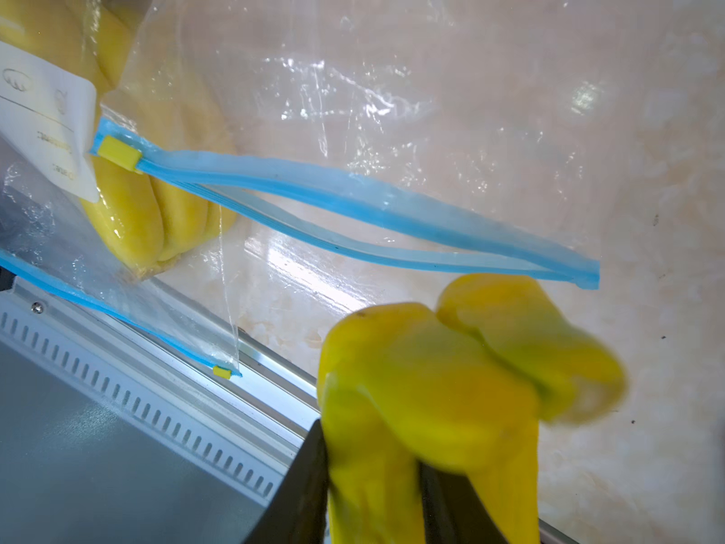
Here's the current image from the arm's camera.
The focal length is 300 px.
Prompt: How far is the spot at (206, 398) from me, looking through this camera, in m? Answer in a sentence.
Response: The spot at (206, 398) appears at a camera distance of 0.272 m.

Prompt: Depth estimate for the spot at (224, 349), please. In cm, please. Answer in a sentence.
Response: The camera sees the spot at (224, 349) at a depth of 26.0 cm.

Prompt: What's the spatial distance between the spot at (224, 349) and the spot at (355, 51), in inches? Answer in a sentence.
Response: Measured point to point, the spot at (224, 349) and the spot at (355, 51) are 9.2 in apart.

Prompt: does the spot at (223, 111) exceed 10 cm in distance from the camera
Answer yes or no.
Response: Yes.

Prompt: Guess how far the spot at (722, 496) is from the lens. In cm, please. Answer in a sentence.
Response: Along the camera's viewing axis, the spot at (722, 496) is 22.1 cm out.

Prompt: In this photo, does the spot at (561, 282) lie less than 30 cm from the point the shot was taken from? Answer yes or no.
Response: Yes.

